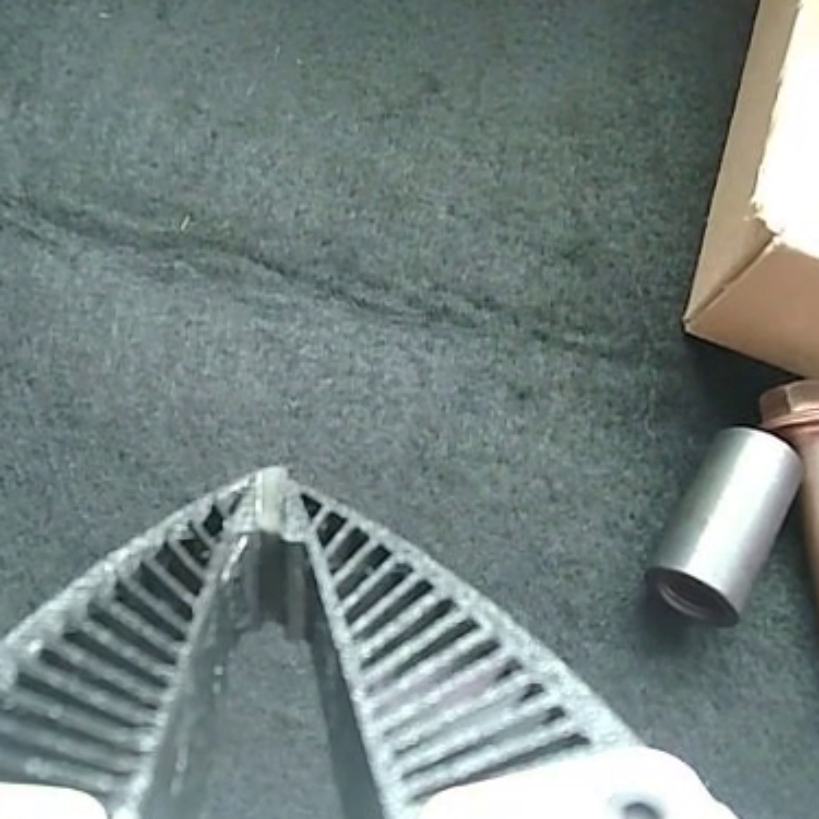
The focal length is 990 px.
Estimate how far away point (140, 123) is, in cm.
22.6
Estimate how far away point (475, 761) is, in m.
0.085
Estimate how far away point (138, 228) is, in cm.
21.4
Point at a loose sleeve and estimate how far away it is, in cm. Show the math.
Pixel: (732, 520)
Edges: (682, 614), (767, 430)
Size in the image = sqrt((767 - 682)^2 + (614 - 430)^2) = 203 px
Physical size: about 3.8 cm
Depth = focal length * physical size / size in the image = 990 * 3.8 / 203 = 18.5 cm
